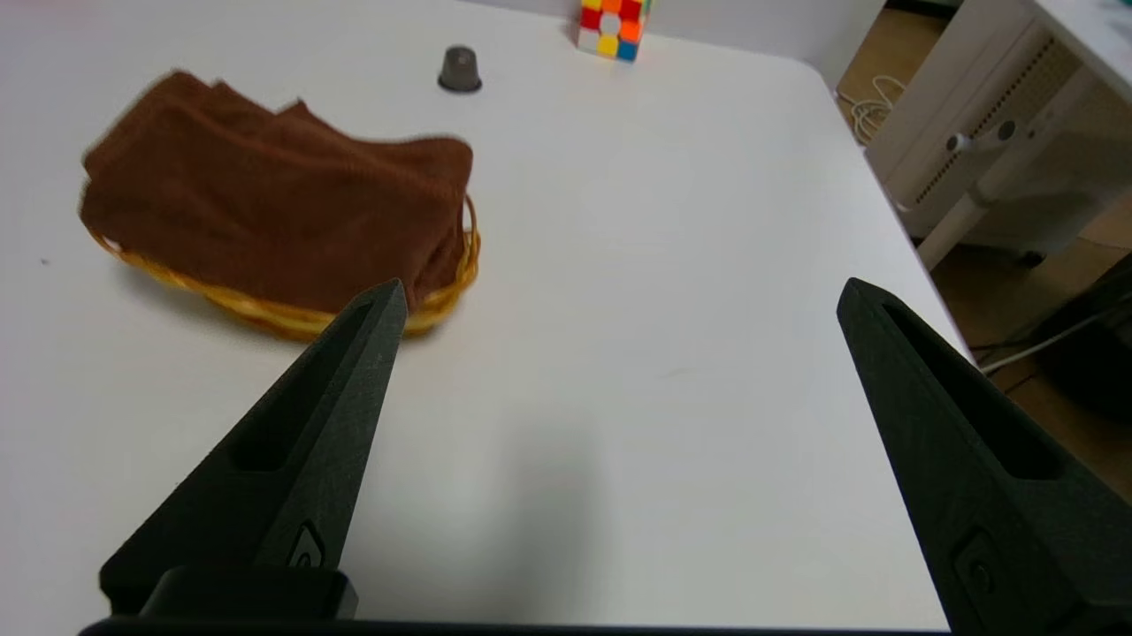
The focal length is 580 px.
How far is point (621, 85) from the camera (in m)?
0.483
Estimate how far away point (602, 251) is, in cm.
35.6
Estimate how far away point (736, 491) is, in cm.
26.7
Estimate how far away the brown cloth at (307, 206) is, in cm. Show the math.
True span ≈ 16.0 cm
Edges: (87, 152), (463, 244)
Apparent span = √((463 - 87)² + (244 - 152)²) = 387 px
Distance from the camera = focal length × true span / apparent span = 580 × 16.0 / 387 = 24.0 cm
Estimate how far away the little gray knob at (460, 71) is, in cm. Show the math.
True span ≈ 3.8 cm
Edges: (460, 44), (460, 94)
Apparent span = 94 - 44 = 50 px
Distance from the camera = focal length × true span / apparent span = 580 × 3.8 / 50 = 44.1 cm
